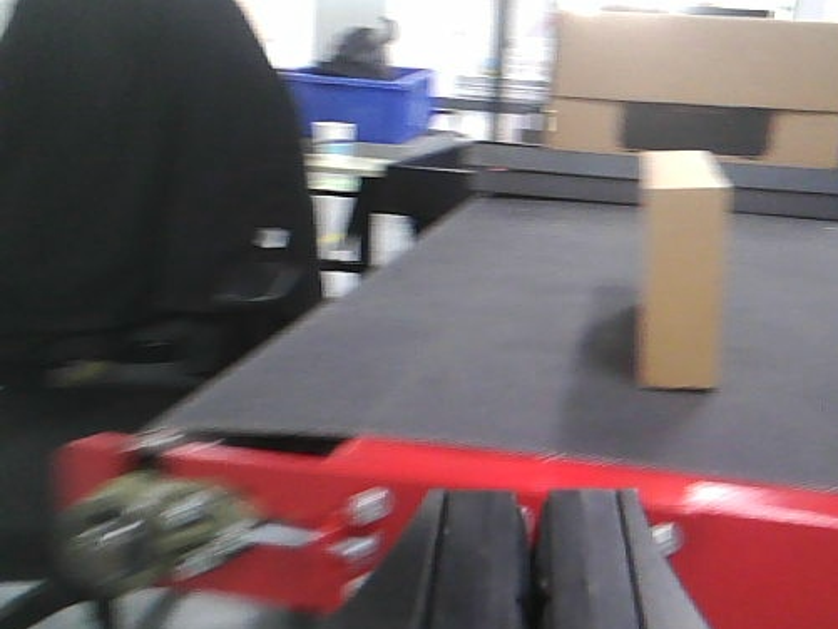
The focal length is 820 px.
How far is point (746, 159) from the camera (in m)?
1.281
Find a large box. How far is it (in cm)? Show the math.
Position in the image: (686, 194)
Endpoints: (643, 268), (725, 271)
Span in the image = √((725 − 643)² + (271 − 268)²) = 82 px
True span ≈ 5.4 cm
Depth = focal length × true span ÷ span in the image = 820 × 5.4 ÷ 82 = 54.0 cm
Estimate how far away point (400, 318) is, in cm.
73.4
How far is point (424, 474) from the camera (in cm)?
42.9
